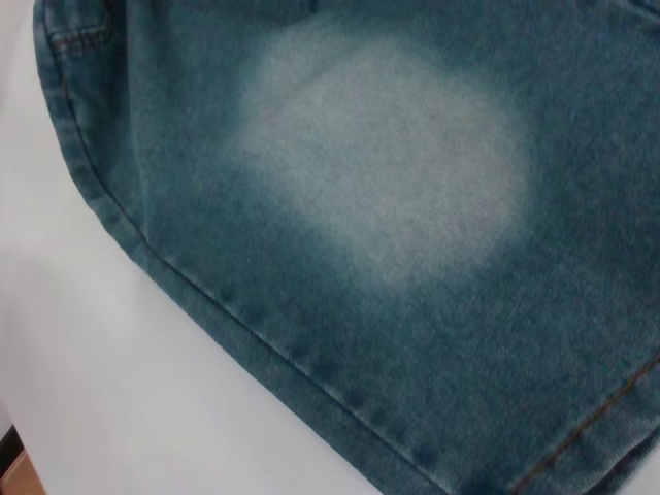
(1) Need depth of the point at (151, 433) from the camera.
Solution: The depth is 11.1 inches.
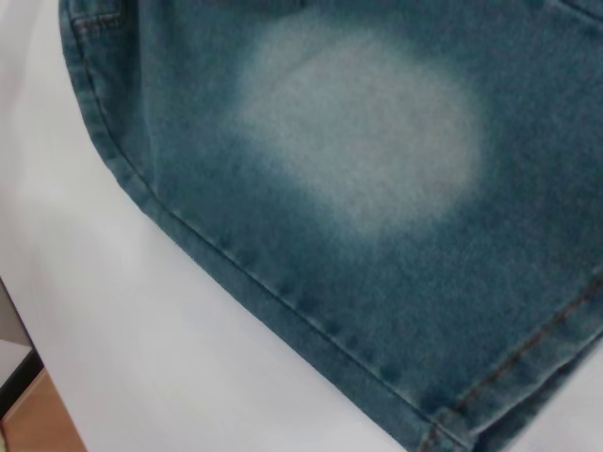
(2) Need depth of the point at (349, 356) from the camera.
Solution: The depth is 9.9 inches.
